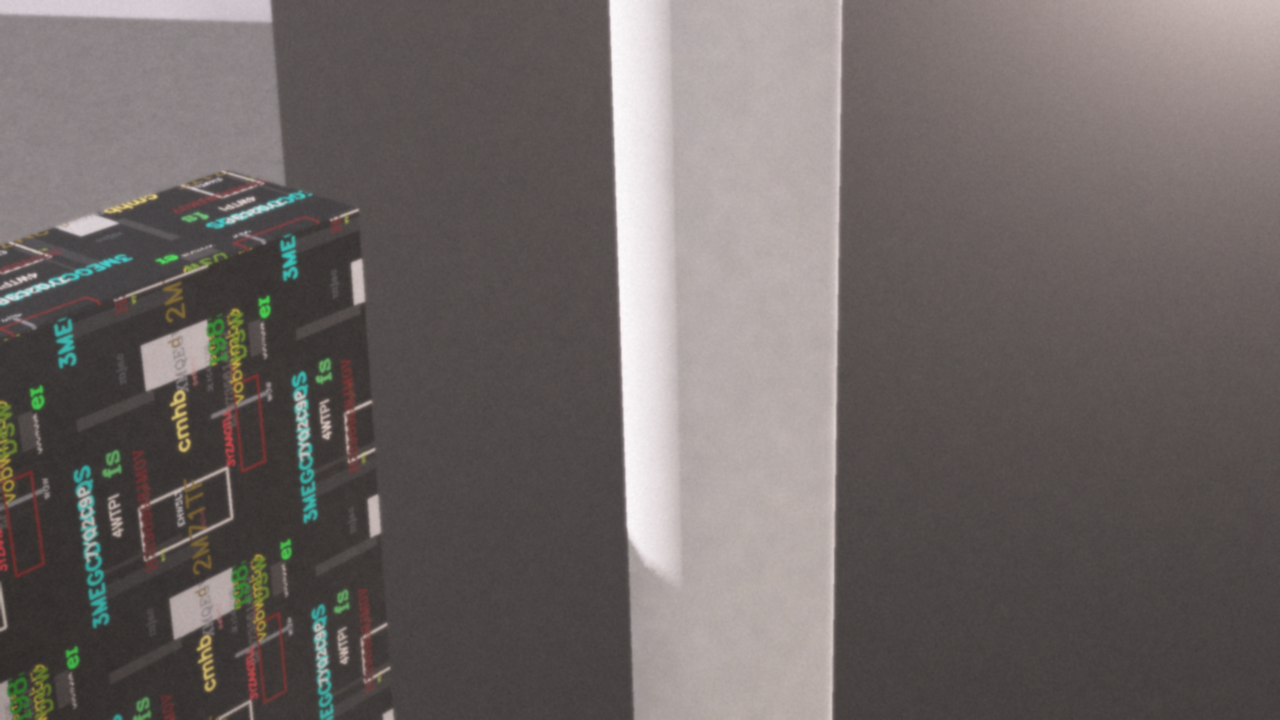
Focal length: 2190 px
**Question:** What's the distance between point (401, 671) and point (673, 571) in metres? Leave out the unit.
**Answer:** 0.672

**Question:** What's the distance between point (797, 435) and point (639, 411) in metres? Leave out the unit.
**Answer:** 0.035

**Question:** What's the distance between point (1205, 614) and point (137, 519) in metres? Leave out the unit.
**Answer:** 0.626

